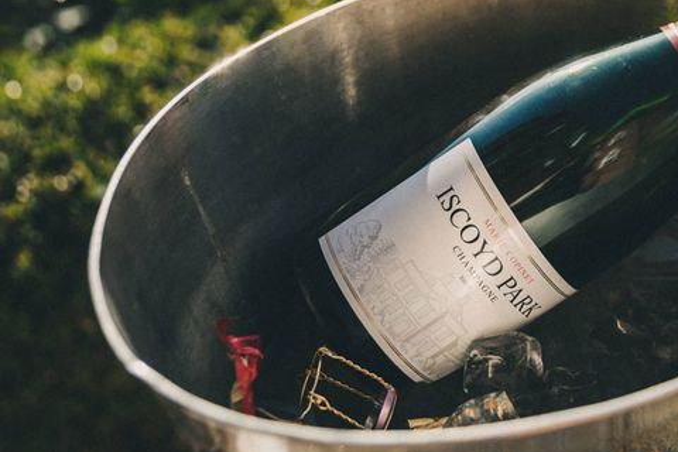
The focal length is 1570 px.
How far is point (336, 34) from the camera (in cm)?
67.7
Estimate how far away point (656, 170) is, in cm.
75.0
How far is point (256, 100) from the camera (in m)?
0.659
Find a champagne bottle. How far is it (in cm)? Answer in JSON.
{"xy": [574, 170], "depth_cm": 73.0}
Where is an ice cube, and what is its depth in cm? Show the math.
Pixel: (503, 365)
Opposite edges: (464, 375), (541, 355)
Size in pixels = √((541 − 464)² + (375 − 355)²) = 80 px
Physical size ≈ 3.2 cm
Depth = focal length × physical size / size in pixels = 1570 × 3.2 / 80 = 62.8 cm
